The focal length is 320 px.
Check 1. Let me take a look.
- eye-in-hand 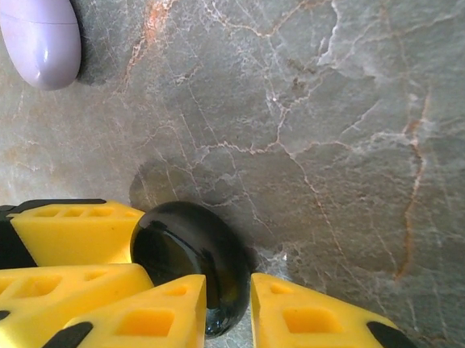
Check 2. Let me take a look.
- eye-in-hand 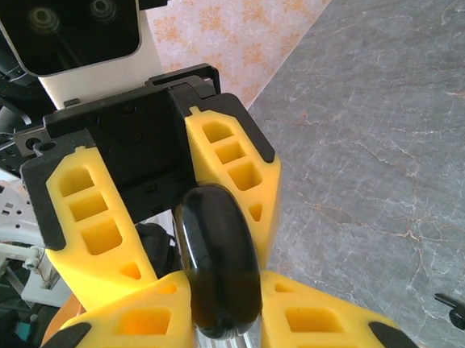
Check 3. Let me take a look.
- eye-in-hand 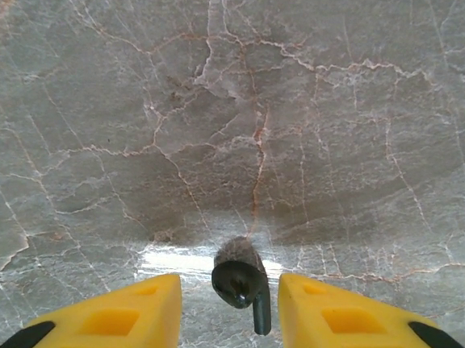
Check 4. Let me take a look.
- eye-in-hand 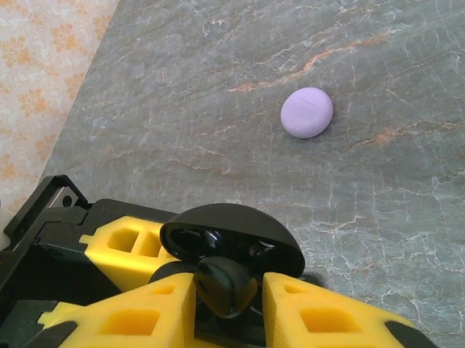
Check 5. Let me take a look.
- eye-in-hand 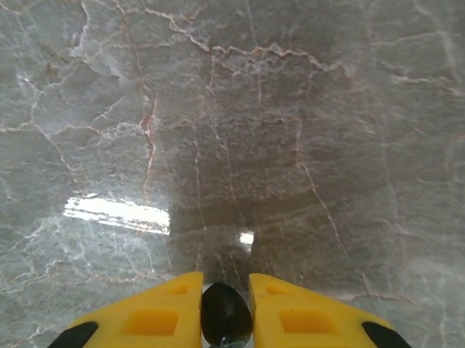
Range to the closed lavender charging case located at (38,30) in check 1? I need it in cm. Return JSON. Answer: {"value_cm": 12.1}
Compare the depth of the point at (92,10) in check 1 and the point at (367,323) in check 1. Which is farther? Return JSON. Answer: {"value": "point at (92,10) in check 1"}
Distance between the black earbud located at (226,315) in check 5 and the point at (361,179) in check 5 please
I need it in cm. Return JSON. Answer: {"value_cm": 5.1}
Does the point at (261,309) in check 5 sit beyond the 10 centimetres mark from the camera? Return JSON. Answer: {"value": false}
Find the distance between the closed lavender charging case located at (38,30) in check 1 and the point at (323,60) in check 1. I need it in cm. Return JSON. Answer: {"value_cm": 11.4}
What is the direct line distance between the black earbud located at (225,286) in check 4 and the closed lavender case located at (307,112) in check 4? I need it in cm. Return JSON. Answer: {"value_cm": 23.1}
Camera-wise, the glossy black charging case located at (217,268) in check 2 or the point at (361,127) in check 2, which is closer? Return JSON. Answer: {"value": "glossy black charging case located at (217,268) in check 2"}
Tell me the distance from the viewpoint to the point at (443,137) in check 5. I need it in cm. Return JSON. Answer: {"value_cm": 7.6}
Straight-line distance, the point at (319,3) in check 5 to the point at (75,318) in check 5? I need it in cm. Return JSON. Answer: {"value_cm": 12.3}
